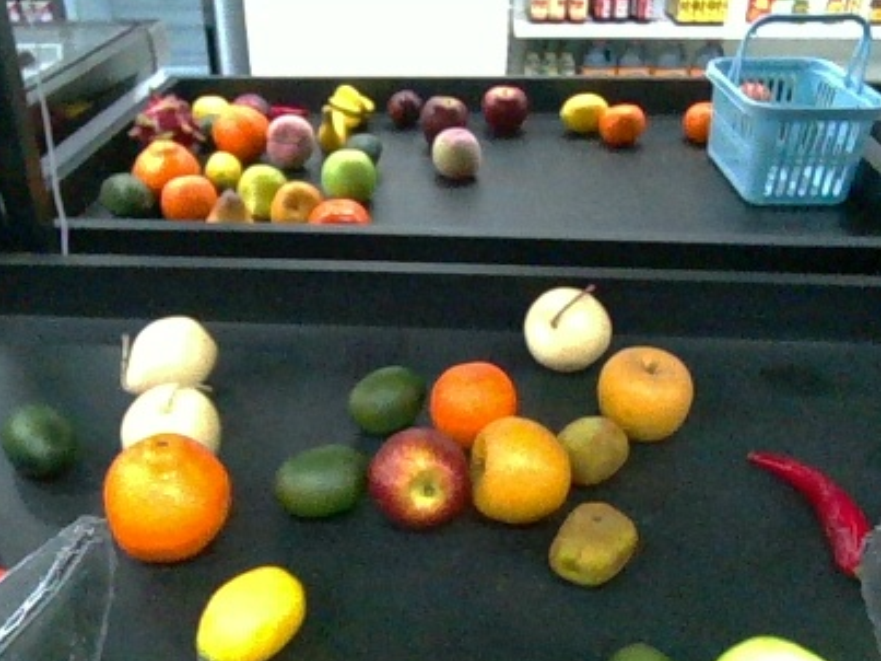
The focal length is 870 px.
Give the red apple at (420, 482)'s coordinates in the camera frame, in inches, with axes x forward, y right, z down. [27.1, 0.4, 3.9]
